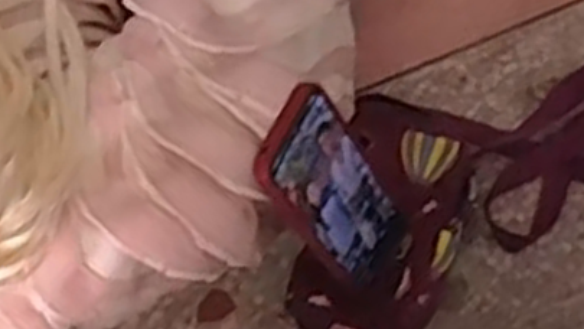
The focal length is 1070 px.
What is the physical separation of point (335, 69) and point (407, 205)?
117mm

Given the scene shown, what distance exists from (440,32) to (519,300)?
246 mm

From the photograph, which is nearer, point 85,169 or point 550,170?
point 85,169

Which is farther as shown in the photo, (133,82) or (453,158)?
(453,158)

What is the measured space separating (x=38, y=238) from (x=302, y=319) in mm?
213

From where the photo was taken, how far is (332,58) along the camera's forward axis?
798 millimetres

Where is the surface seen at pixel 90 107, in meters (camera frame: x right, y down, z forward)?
(-0.134, -0.038, 0.724)

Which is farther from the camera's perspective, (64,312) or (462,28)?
(462,28)

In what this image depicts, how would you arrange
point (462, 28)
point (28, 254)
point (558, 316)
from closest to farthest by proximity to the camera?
1. point (28, 254)
2. point (558, 316)
3. point (462, 28)

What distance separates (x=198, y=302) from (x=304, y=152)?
7.18 inches

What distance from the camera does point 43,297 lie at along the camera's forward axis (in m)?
0.682

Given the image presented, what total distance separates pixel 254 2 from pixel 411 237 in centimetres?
21.5

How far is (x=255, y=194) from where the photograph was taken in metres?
0.689

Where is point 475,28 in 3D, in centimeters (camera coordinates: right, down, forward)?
(16.0, -11.9, 92.2)

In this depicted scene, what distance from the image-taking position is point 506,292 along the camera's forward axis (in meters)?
0.812

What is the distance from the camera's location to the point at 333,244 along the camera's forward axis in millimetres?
735

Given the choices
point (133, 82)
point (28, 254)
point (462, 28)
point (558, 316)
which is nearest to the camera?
point (28, 254)

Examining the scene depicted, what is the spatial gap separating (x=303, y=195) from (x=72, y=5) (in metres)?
0.233

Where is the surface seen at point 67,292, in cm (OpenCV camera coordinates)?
(-14.1, 8.0, 69.0)

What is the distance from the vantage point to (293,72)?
0.739 metres

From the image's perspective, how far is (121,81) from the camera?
0.737m

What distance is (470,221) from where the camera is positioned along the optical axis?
822mm

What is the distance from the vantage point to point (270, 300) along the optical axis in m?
0.818
